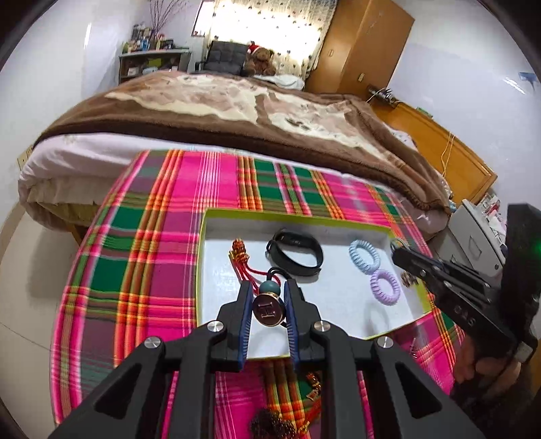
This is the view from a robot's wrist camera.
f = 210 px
the bed near (220, 111) distance from lens:
0.697 metres.
the round gold-rimmed button charm near (266, 311) depth value:
0.112 metres.
the plaid cloth near (152, 236) distance from viewpoint:
0.203 metres.
deeper object, the shallow green-rimmed tray near (298, 220) vs the point at (126, 252):
The shallow green-rimmed tray near (298, 220).
the point at (258, 336) depth (from camera):
0.163 metres.
the point at (377, 160) distance from lens:
0.722 metres.
depth to the point at (111, 348):
0.110 metres.
camera-to-point at (194, 144) distance:
0.445 metres.
